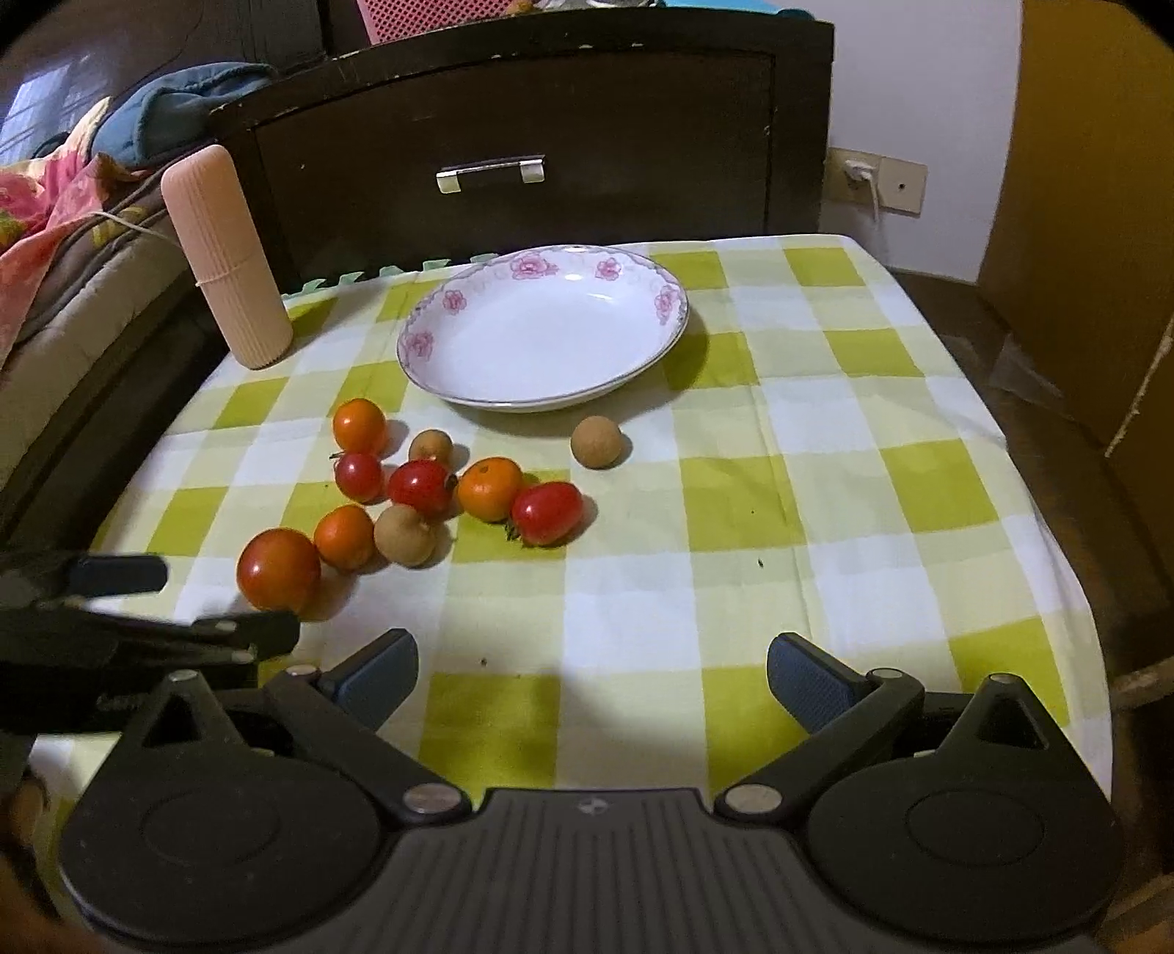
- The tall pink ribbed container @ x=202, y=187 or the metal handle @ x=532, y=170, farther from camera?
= metal handle
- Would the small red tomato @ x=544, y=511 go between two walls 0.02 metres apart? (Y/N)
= N
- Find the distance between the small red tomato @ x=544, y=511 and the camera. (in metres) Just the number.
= 0.240
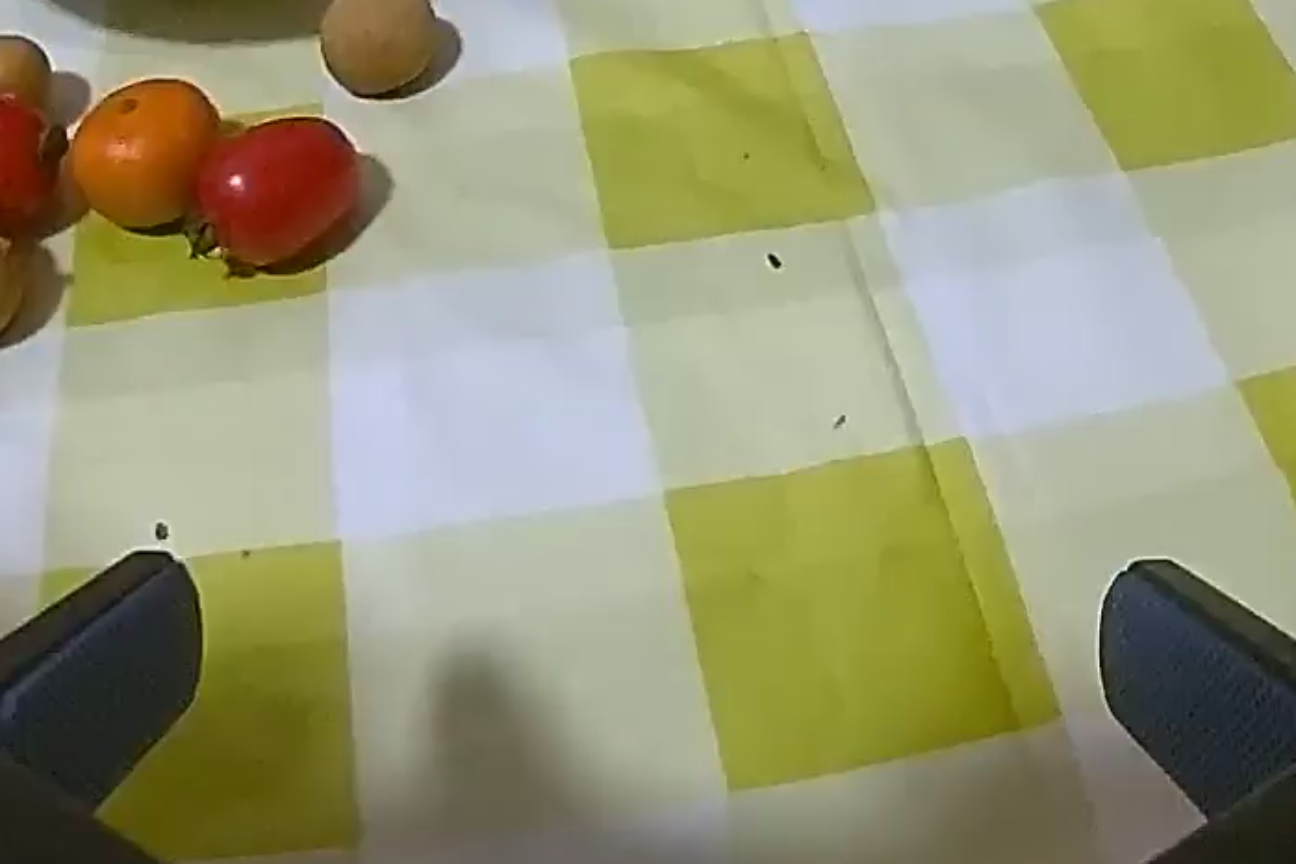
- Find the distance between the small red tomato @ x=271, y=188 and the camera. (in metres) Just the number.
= 0.258
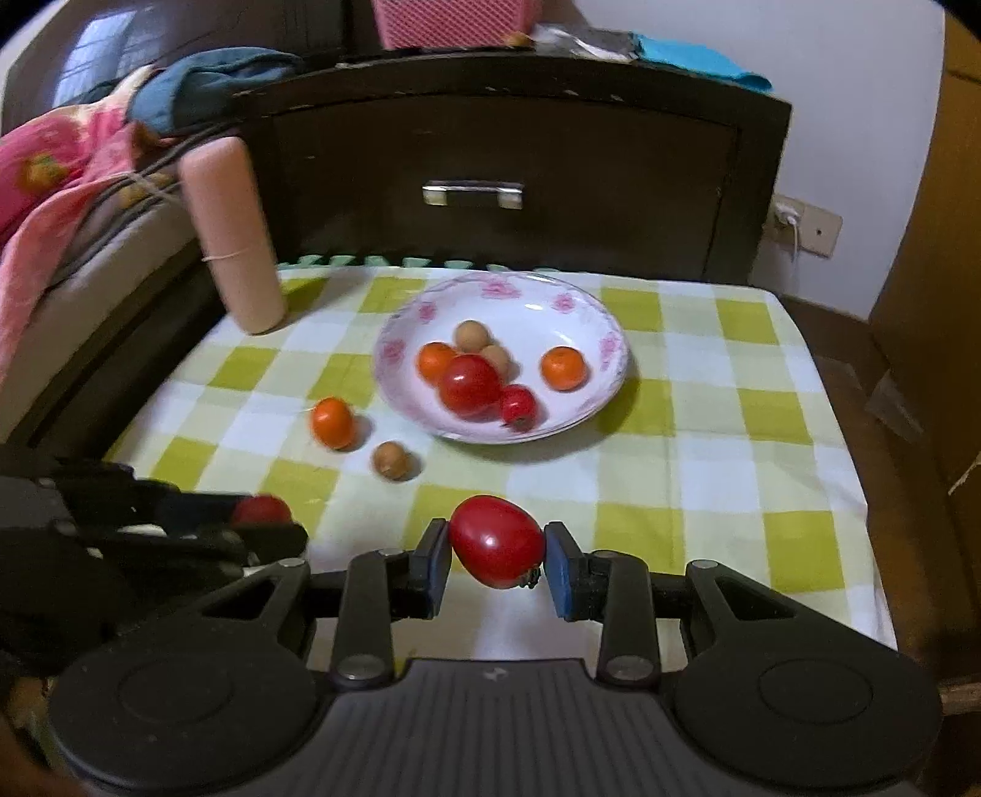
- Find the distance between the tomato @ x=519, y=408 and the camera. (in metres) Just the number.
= 0.284
